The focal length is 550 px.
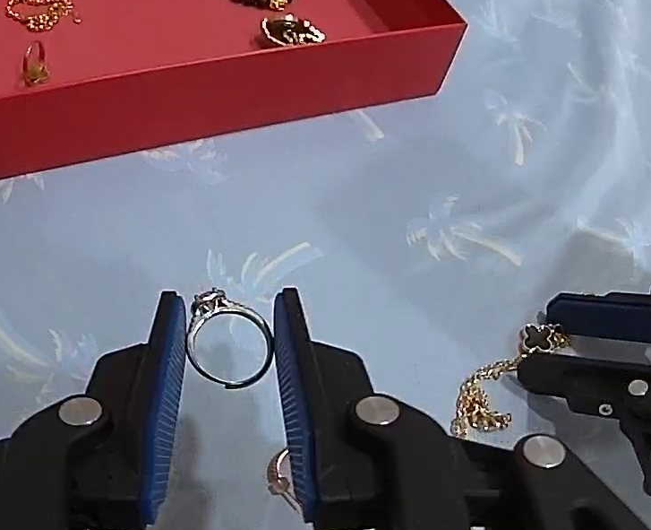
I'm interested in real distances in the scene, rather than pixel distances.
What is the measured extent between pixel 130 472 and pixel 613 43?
17.11 inches

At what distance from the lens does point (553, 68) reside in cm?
33.1

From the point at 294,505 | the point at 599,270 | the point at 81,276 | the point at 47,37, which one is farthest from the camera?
the point at 47,37

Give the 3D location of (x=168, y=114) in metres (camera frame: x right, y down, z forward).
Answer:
(-0.066, -0.063, 0.220)

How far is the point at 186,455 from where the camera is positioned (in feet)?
0.544

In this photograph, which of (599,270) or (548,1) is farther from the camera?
(548,1)

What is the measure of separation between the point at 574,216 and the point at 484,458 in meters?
0.206

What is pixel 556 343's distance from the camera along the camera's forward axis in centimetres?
21.3

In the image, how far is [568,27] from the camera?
37.7cm

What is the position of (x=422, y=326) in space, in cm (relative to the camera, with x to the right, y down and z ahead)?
(3.7, 2.4, 20.9)

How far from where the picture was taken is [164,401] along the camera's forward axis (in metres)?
0.089

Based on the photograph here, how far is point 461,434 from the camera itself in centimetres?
18.6

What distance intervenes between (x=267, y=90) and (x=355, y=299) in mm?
99

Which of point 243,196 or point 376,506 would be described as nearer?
point 376,506

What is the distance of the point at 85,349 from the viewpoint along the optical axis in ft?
0.585

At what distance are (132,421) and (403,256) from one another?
0.526 ft

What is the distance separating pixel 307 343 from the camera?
102 mm

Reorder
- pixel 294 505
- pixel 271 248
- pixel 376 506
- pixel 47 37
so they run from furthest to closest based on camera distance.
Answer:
pixel 47 37 → pixel 271 248 → pixel 294 505 → pixel 376 506

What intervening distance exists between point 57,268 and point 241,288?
7.1cm

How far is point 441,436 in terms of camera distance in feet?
0.264

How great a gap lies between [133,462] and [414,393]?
0.133 m

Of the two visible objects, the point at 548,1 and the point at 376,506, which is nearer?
the point at 376,506

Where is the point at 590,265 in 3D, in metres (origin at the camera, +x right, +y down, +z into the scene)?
(0.126, 0.005, 0.240)
